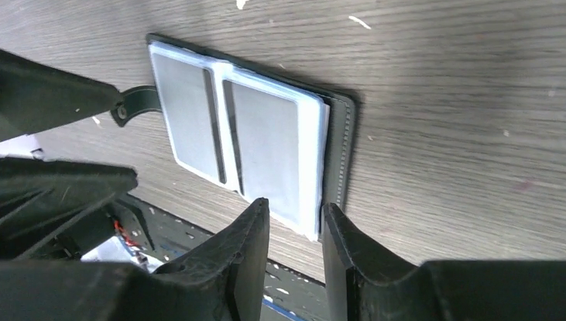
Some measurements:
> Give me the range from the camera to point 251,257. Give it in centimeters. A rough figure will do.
9 cm.
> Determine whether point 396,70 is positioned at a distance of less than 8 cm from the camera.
No.
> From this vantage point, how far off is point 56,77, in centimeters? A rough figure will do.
19 cm.
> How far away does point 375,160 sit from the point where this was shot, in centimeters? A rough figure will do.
16 cm.
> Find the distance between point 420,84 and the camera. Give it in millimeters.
131 mm.
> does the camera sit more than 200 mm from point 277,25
No.
